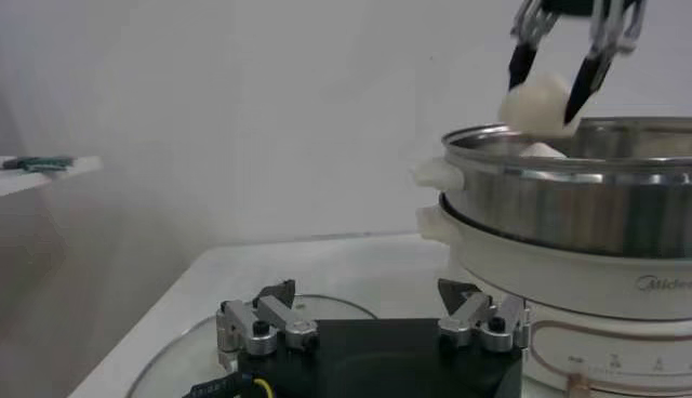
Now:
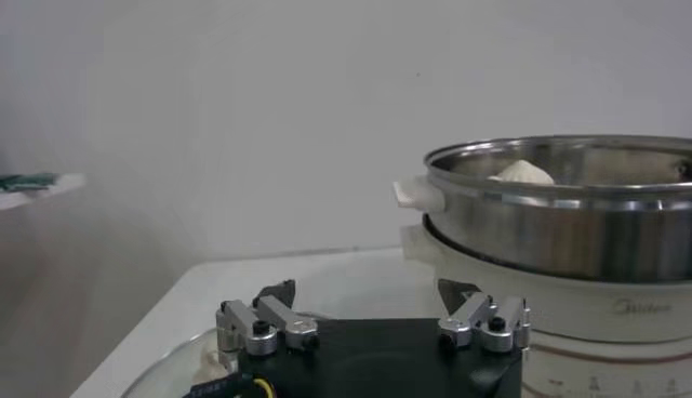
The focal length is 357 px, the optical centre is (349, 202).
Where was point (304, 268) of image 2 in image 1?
[319, 253]
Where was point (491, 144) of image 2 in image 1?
[509, 127]
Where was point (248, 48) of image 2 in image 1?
[262, 32]
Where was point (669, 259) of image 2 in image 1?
out of view
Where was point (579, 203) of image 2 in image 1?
[601, 178]
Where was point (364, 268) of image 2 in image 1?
[378, 253]
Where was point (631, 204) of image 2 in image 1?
[656, 178]
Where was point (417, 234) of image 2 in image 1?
[434, 214]
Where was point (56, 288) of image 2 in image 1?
[76, 271]
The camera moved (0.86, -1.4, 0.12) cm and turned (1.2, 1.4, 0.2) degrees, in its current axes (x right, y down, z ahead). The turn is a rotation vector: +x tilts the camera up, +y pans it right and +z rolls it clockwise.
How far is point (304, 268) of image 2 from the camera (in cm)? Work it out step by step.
Same point in image 1: (319, 253)
Lens distortion: small
With the camera's turn undone = (319, 253) rotated by (-1.2, -1.4, -0.2) degrees = (310, 261)
Disparity in y = 261 − 268 = -7 px, too small to triangulate
Depth ≈ 65.2 cm
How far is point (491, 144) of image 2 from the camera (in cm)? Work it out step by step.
Same point in image 1: (509, 127)
Lens distortion: small
With the camera's turn undone = (509, 127) rotated by (-1.2, -1.4, -0.2) degrees = (498, 135)
Disparity in y = 135 − 144 = -9 px, too small to triangulate
Depth ≈ 48.6 cm
